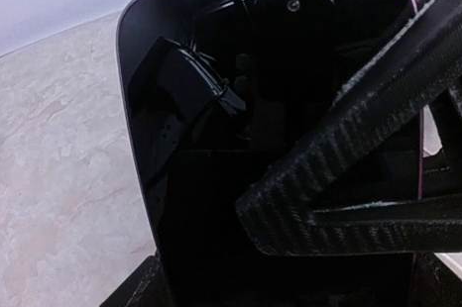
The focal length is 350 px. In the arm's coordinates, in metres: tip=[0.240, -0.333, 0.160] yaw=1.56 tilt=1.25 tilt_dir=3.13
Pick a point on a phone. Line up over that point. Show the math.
Phone: at (265, 112)
Where the gripper would land: (289, 274)
Gap right in the image ≈ -0.004 m
Gap up in the image ≈ 0.023 m
Image right, in the arm's axes = (cos(yaw), sin(yaw)) = (cos(1.56), sin(1.56)) = (0.011, 1.000)
Image up, in the arm's axes = (-sin(yaw), cos(yaw)) = (-1.000, 0.011)
Move = gap right * image right + gap up * image up = -0.004 * (0.011, 1.000) + 0.023 * (-1.000, 0.011) = (-0.023, -0.004) m
Target = tip + move = (0.240, -0.333) + (-0.023, -0.004) = (0.217, -0.337) m
Distance to move = sqrt((-0.023)^2 + (-0.004)^2) = 0.023 m
Lined up before the move (within 0.02 m)? 0.023 >= 0.02, so no
